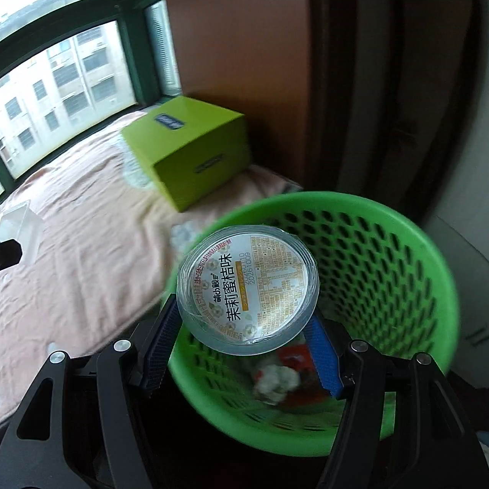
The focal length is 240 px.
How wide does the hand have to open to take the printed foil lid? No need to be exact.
Around 7 cm.
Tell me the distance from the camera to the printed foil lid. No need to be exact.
Around 11 cm.
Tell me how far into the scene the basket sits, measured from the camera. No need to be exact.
Around 20 cm.
